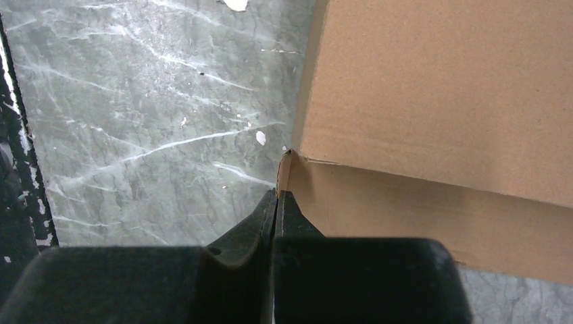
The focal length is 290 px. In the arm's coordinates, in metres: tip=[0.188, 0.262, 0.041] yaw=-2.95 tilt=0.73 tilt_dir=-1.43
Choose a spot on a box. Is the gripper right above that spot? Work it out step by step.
Box: at (430, 155)
Spot straight below the gripper: (280, 184)
Offset right in the image ≈ 0.061 m
Offset up in the image ≈ 0.025 m
Image right, in the arm's axes = (cos(yaw), sin(yaw)) = (cos(-2.95), sin(-2.95)) = (-0.982, -0.190)
Image up, in the arm's axes = (-sin(yaw), cos(yaw)) = (0.190, -0.982)
Move = offset right * image right + offset up * image up = 0.061 * (-0.982, -0.190) + 0.025 * (0.190, -0.982) = (-0.055, -0.036) m
Target = tip + move = (0.188, 0.262) + (-0.055, -0.036) = (0.133, 0.226) m
Length of the move = sqrt((-0.055)^2 + (-0.036)^2) = 0.066 m
Lined up (within 0.02 m)? 0.066 >= 0.02, so no
